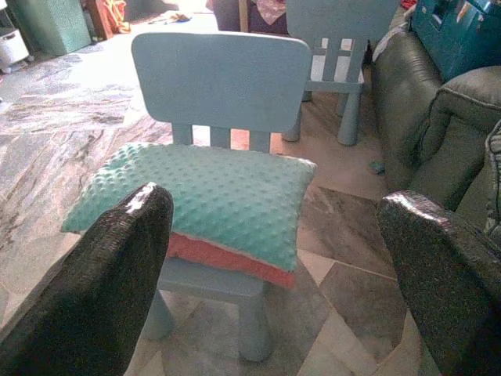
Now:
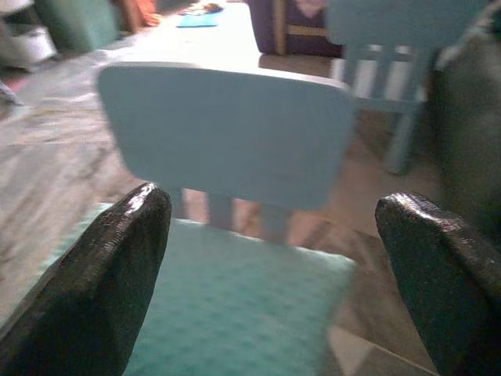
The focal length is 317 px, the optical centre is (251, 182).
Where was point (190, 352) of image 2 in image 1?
[219, 200]
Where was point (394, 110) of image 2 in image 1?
[342, 90]
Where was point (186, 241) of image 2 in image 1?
[203, 152]
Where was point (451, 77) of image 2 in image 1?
[381, 63]
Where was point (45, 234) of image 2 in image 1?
[48, 205]
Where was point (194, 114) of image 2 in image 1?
[205, 65]
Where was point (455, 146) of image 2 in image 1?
[386, 111]
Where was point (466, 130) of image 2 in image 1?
[392, 97]
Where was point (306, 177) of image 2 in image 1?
[282, 106]
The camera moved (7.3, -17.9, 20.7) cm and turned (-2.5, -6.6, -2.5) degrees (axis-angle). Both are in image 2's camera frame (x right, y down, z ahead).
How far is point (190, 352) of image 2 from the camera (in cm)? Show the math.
Match in image 1: (219, 200)
Lens distortion: small
Corrected for the turn = (219, 200) rotated by (2.5, 6.6, 2.5) degrees = (255, 185)
Shift in y = 185 - 352 = -167 px
Pixels from centre = 185 - 182 = 3 px
Depth = (focal length · move down - pixels from centre · move ahead) / shift = (317 · (-17.9) - 3 · 20.7) / (-167) = (-5674.3 - 62.1) / (-167) = -5736.4 / (-167) = 34.3 cm
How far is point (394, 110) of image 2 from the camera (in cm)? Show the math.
Match in image 1: (342, 90)
Lens distortion: small
Corrected for the turn = (342, 90) rotated by (2.5, 6.6, 2.5) degrees = (389, 76)
Shift in y = 76 - 110 = -34 px
Pixels from centre = 76 - 182 = -106 px
Depth = (focal length · move down - pixels from centre · move ahead) / shift = (317 · (-17.9) - (-106) · 20.7) / (-34) = (-5674.3 - (-2194.2)) / (-34) = -3480.1 / (-34) = 102.4 cm
